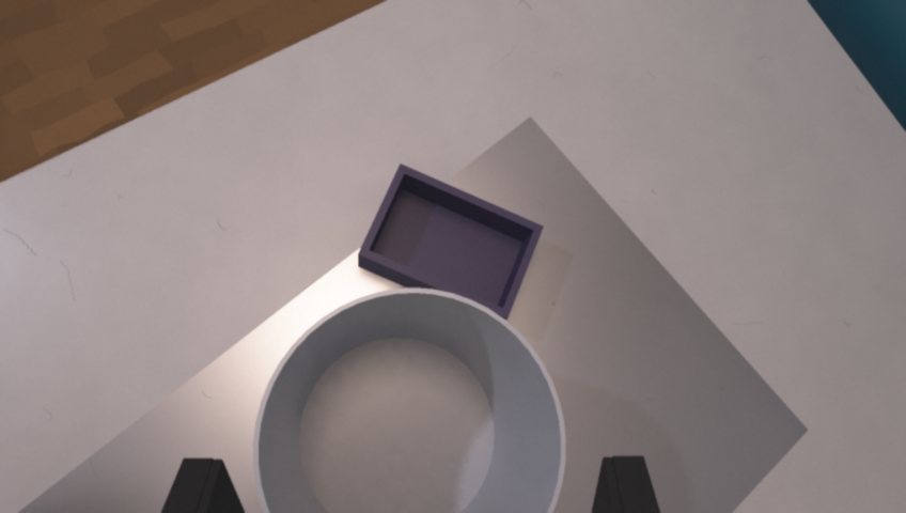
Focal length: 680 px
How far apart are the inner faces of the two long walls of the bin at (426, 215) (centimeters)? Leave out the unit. 3.9
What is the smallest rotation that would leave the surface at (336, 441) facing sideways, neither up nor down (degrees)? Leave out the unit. 90
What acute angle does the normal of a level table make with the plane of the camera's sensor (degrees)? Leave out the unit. 75
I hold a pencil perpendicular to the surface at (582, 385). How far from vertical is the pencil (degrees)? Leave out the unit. 0
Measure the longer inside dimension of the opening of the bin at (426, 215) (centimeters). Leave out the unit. 6.4
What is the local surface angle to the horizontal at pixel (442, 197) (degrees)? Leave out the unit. 90
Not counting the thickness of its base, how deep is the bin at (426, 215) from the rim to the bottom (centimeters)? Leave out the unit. 2.2
